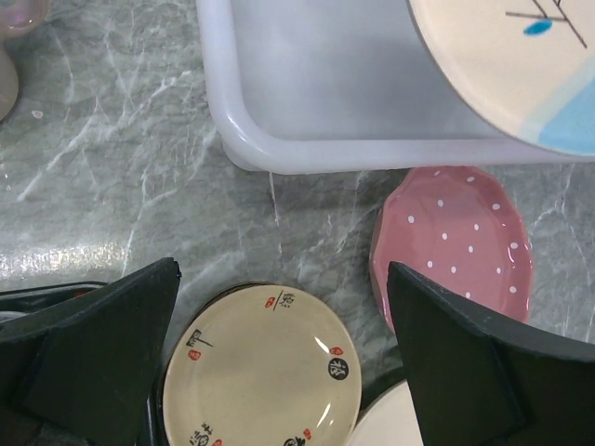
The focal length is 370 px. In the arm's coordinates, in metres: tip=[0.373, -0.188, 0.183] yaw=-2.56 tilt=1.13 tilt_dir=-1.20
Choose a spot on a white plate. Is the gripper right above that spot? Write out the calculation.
White plate: pixel (389, 423)
Where the gripper would land: (208, 284)
Error right in the picture ≈ 0.148 m
Error up in the picture ≈ -0.113 m
Picture right, in the arm's axes = (cos(yaw), sin(yaw)) = (cos(-2.56), sin(-2.56)) = (-0.836, -0.549)
Picture up, in the arm's axes = (-sin(yaw), cos(yaw)) = (0.549, -0.836)
Move = error right × picture right + error up × picture up = 0.148 × (-0.836, -0.549) + (-0.113) × (0.549, -0.836) = (-0.186, 0.013) m
Target = tip + move = (0.373, -0.188) + (-0.186, 0.013) = (0.187, -0.175) m
Length of the move = √((-0.186)² + 0.013²) = 0.186 m
Lined up (within 0.02 m)? 0.186 ≥ 0.02, so no
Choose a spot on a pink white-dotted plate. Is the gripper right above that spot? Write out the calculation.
Pink white-dotted plate: pixel (451, 223)
Where the gripper would land: (208, 284)
Error right in the picture ≈ 0.216 m
Error up in the picture ≈ 0.060 m
Picture right, in the arm's axes = (cos(yaw), sin(yaw)) = (cos(-2.56), sin(-2.56)) = (-0.836, -0.549)
Picture up, in the arm's axes = (-sin(yaw), cos(yaw)) = (0.549, -0.836)
Move = error right × picture right + error up × picture up = 0.216 × (-0.836, -0.549) + 0.060 × (0.549, -0.836) = (-0.148, -0.169) m
Target = tip + move = (0.373, -0.188) + (-0.148, -0.169) = (0.225, -0.357) m
Length of the move = √((-0.148)² + (-0.169)²) = 0.225 m
Lined up (within 0.02 m)? 0.225 ≥ 0.02, so no
